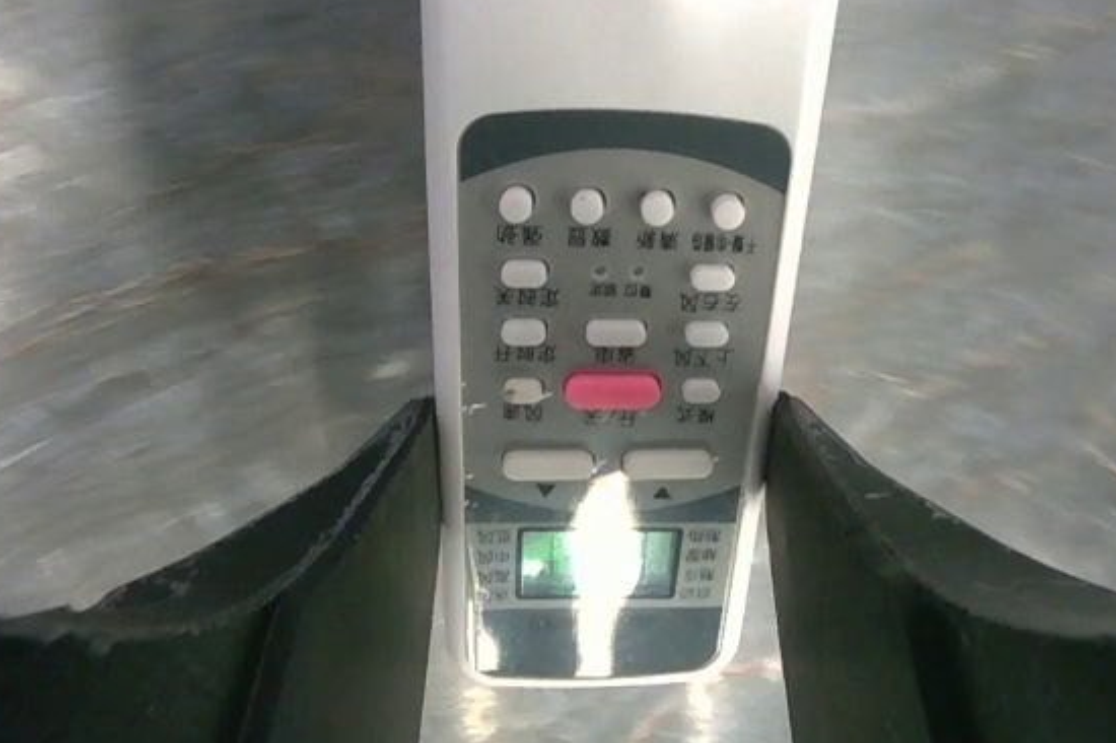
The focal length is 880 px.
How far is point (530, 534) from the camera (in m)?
0.139
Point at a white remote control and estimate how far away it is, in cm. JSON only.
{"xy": [625, 1], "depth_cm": 10.9}
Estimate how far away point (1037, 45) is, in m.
0.223
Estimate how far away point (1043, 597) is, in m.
0.070
